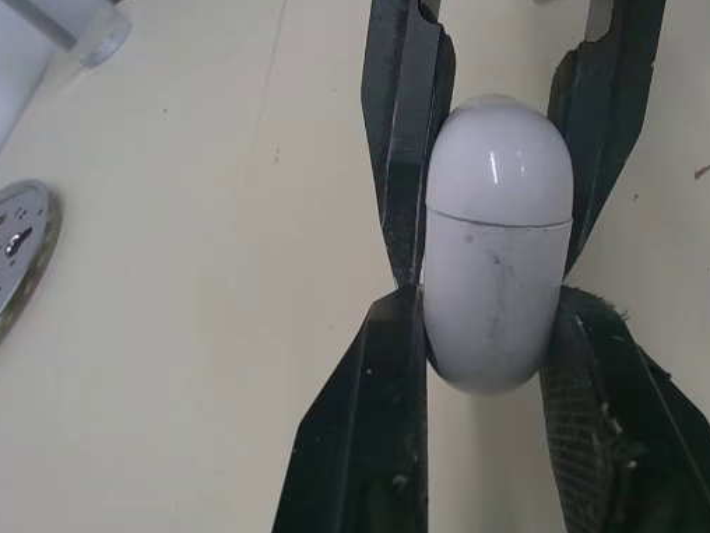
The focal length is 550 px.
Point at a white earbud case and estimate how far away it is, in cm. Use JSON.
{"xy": [496, 256], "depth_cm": 7.5}
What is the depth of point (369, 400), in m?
0.067
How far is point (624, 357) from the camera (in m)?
0.069
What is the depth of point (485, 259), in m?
0.075
